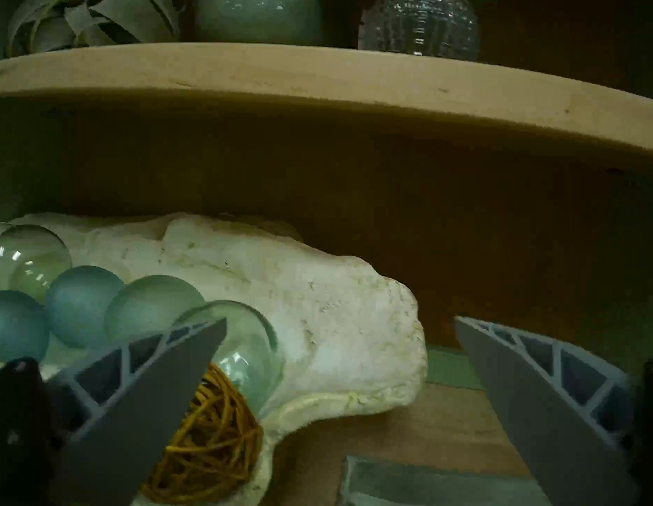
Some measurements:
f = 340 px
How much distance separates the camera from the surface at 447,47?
217 mm, roughly.
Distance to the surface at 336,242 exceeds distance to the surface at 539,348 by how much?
Roughly 406 mm.
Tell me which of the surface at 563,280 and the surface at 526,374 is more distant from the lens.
Probably the surface at 563,280.
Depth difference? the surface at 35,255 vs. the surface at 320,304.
I'd say 78 mm.
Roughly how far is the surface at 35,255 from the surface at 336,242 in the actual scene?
Approximately 391 mm.
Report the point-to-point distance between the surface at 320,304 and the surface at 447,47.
Roughly 228 mm in a straight line.
